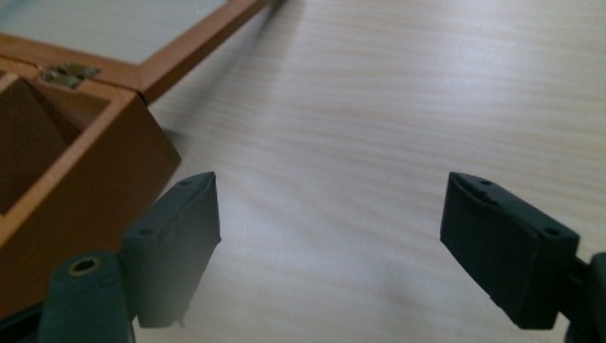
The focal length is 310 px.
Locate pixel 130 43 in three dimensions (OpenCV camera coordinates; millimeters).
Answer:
(-132, -98, 238)

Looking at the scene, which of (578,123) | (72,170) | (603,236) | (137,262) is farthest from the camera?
(578,123)

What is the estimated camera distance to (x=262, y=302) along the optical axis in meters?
0.13

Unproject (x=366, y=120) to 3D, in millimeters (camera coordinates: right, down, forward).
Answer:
(38, -29, 182)

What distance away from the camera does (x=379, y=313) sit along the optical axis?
12.7cm

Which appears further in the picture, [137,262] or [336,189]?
[336,189]

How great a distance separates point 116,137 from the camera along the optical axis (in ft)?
0.42

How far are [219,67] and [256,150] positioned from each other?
79 mm

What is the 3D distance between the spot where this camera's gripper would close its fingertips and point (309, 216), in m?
0.04

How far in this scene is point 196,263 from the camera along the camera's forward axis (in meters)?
0.08

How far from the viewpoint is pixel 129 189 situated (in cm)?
14.3

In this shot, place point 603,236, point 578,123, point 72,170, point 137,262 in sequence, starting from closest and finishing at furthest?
point 137,262 < point 72,170 < point 603,236 < point 578,123

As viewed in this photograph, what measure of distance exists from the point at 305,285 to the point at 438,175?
0.287 feet

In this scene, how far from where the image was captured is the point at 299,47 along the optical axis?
221 mm

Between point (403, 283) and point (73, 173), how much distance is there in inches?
5.42

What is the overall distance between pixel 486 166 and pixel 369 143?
0.201ft

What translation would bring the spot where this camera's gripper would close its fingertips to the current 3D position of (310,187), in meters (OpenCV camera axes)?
(-0.004, 0.002, 0.049)

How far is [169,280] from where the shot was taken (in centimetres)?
6.8

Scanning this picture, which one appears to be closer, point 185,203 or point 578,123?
point 185,203

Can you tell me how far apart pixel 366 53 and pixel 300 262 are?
0.489 feet

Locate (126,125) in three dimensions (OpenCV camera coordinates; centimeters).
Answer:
(-7.5, -2.0, 13.1)

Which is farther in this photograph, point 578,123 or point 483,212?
point 578,123

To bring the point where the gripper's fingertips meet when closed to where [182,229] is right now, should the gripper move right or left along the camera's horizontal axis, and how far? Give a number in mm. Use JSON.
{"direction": "left", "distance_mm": 37}

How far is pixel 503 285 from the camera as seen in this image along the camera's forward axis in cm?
7.1

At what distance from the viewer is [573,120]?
173 millimetres

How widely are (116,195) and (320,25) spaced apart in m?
0.18

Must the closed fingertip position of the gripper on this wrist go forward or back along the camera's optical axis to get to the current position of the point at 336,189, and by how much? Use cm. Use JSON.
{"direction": "forward", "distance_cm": 4.7}
